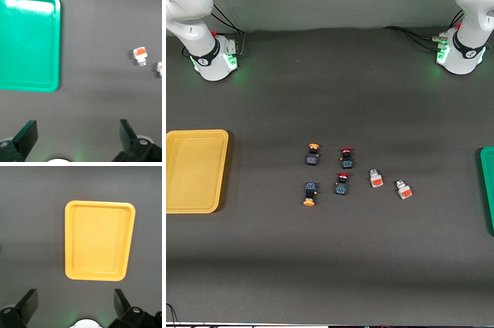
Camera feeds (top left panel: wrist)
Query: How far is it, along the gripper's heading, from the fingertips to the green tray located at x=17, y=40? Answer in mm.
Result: Approx. 344 mm.
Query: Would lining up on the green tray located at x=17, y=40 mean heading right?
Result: No.
